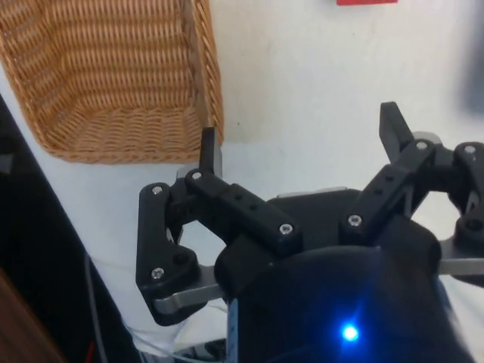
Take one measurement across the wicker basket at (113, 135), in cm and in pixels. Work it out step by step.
Real span ≈ 19.8 cm
Edges: (9, 82), (220, 82)
Apparent span = 220 - 9 = 211 px
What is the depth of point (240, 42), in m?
0.459
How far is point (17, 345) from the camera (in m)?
0.942
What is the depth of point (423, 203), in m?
0.577
